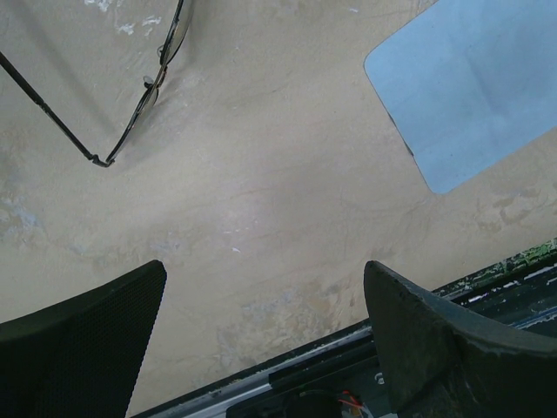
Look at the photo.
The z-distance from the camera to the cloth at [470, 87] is 25.4 cm.
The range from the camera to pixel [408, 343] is 9.9 cm.
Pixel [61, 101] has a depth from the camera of 23.6 cm.
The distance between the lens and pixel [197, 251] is 30.1 cm.
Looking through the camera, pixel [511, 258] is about 33.4 cm away.
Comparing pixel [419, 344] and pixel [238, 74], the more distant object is pixel [238, 74].
